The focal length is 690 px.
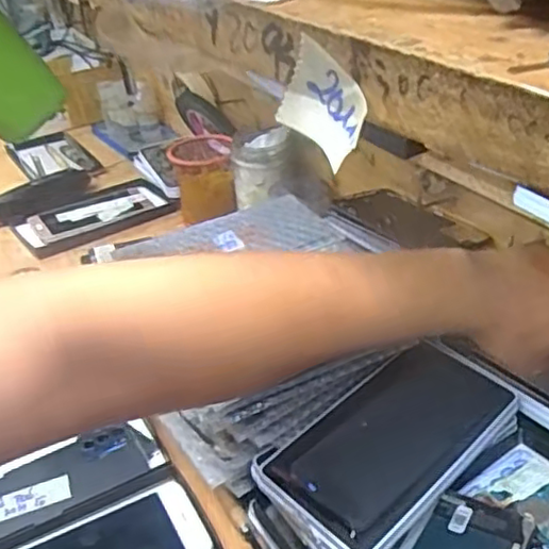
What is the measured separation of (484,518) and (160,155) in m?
0.73

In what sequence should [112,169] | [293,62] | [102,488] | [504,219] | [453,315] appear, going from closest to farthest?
[293,62] → [453,315] → [102,488] → [504,219] → [112,169]

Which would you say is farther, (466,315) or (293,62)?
(466,315)

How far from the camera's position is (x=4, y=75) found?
480 mm

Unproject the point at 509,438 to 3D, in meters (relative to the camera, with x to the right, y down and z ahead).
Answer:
(0.175, 0.123, 0.496)

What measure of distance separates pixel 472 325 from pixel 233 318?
0.16 metres

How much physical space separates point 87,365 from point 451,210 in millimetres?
406

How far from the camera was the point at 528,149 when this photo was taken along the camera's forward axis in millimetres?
117

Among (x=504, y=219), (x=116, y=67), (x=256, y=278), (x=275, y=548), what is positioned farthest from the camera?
(x=116, y=67)

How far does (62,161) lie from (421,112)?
3.461 feet

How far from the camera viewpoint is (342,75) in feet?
0.50

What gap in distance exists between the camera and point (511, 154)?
0.394ft

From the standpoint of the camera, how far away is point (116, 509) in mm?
528

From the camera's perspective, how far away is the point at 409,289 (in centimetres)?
41.5

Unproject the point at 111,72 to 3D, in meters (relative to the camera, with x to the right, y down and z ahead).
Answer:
(-0.269, -0.337, 1.183)

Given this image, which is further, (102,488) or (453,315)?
(102,488)

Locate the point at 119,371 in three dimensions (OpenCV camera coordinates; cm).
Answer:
(-7.3, 4.7, 34.0)

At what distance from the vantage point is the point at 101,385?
338mm

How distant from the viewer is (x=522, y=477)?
46.0 centimetres

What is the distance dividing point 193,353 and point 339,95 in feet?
0.74

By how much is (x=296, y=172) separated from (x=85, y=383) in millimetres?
532

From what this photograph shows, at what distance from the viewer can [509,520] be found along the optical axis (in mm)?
427

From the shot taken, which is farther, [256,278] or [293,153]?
[293,153]
